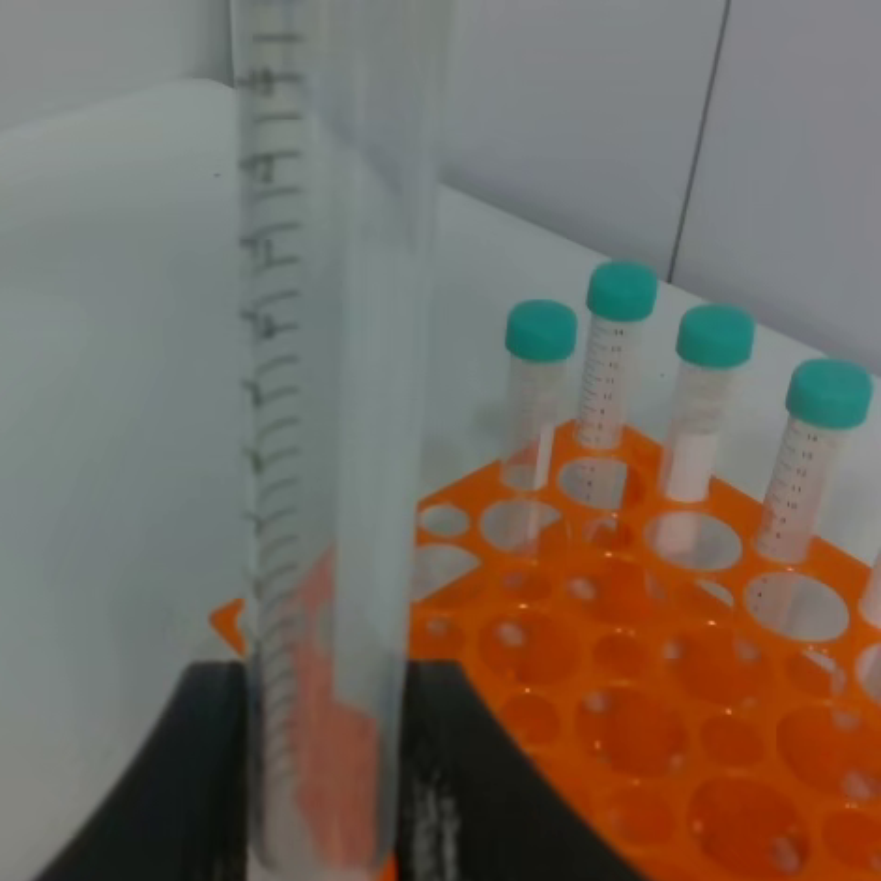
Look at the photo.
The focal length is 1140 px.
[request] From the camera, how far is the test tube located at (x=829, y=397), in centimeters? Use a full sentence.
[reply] The depth of the test tube located at (x=829, y=397) is 29.9 cm.
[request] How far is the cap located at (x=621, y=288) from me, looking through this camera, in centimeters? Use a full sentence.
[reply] The distance from the camera to the cap located at (x=621, y=288) is 34.5 cm.
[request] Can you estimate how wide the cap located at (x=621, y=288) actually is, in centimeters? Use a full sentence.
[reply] To grasp the cap located at (x=621, y=288), the gripper must open about 2.0 cm.
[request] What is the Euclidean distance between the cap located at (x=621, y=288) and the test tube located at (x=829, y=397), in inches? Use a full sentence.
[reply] The vector from the cap located at (x=621, y=288) to the test tube located at (x=829, y=397) has a length of 2.8 in.
